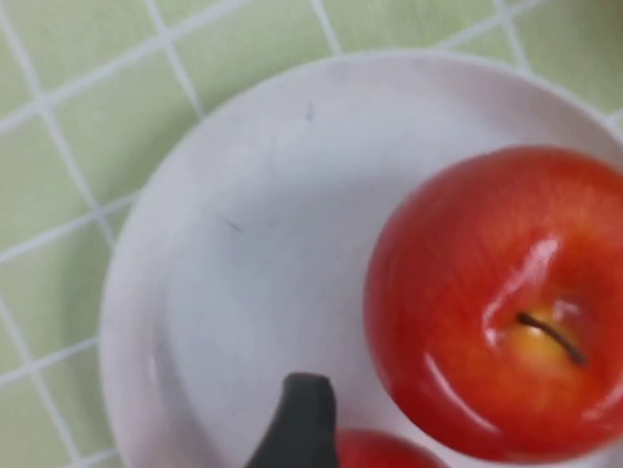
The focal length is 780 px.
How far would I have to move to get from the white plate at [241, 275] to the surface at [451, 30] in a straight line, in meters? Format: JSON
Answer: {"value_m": 0.11}
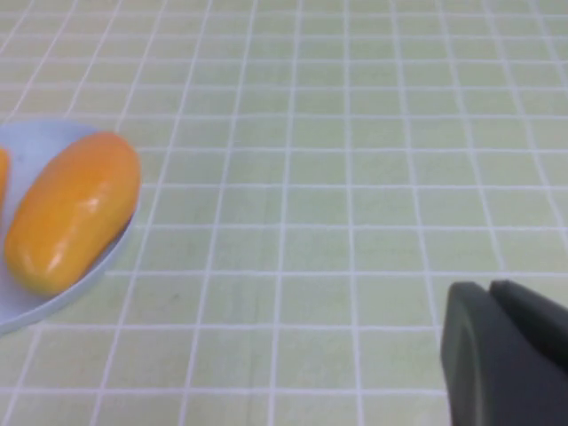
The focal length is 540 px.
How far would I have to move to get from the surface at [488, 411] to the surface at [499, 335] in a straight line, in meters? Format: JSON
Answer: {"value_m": 0.02}
